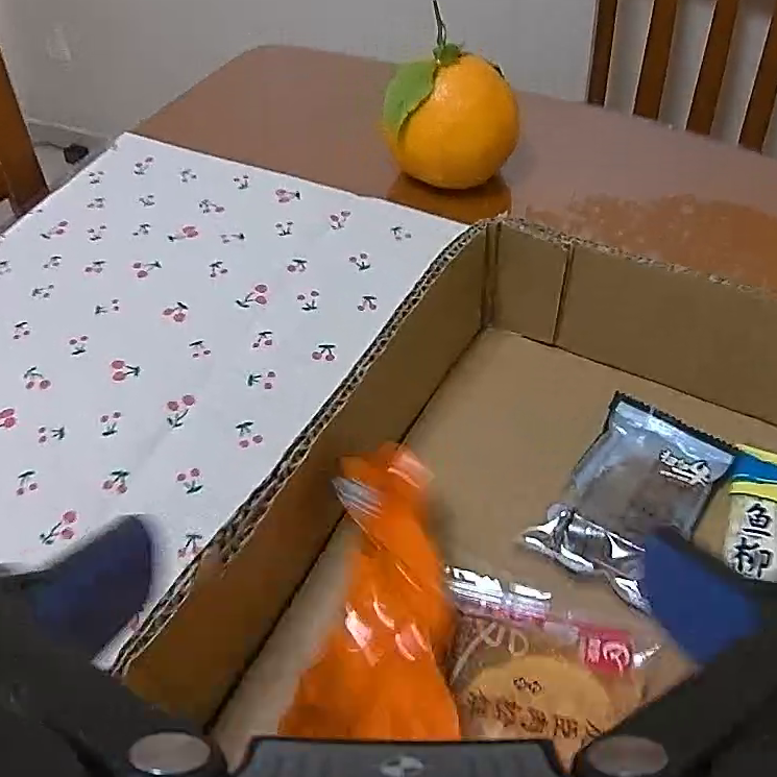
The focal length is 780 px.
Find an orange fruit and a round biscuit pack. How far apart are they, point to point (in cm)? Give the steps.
Orange fruit: pixel (450, 123), depth ≈ 41.4 cm
Round biscuit pack: pixel (532, 688), depth ≈ 21.1 cm
Offset in the image plane ≈ 22.4 cm
Depth offset = 41.4 - 21.1 = 20.3 cm
Distance = sqrt(offset in the image plane^2 + depth offset^2) = sqrt(22.4^2 + 20.3^2) = 30.2 cm
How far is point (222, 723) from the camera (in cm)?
22.7
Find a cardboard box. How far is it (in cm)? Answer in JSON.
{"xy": [428, 313], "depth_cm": 28.8}
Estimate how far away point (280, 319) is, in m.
0.374
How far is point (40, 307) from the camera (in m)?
0.384
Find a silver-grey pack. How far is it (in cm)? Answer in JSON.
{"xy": [636, 480], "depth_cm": 27.4}
